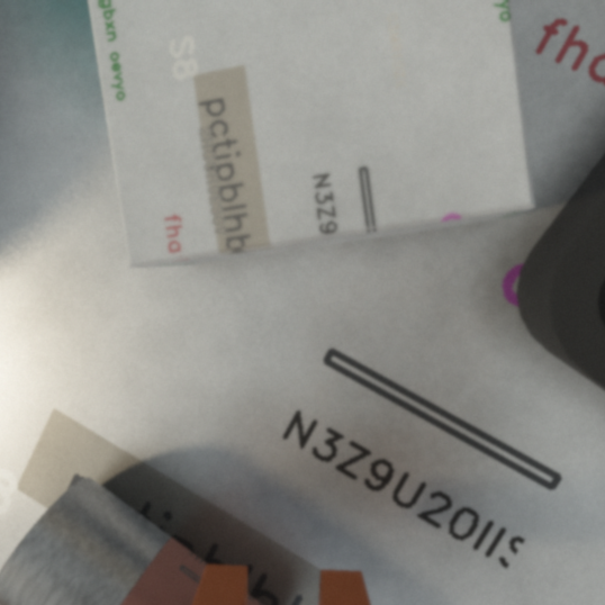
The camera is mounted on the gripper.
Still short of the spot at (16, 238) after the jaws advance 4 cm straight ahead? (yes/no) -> yes
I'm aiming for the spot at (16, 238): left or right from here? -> Left, judging by the image.
